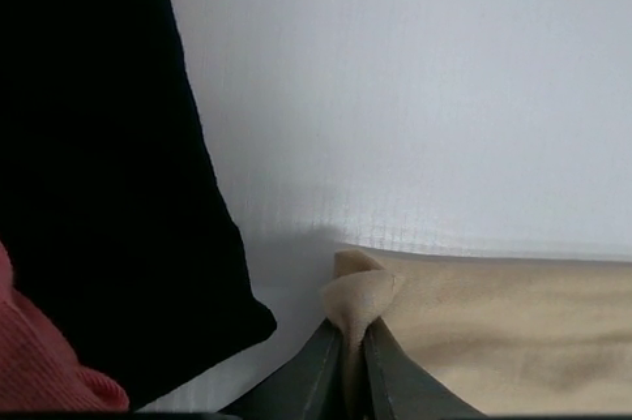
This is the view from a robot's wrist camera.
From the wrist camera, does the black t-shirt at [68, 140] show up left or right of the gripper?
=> Left
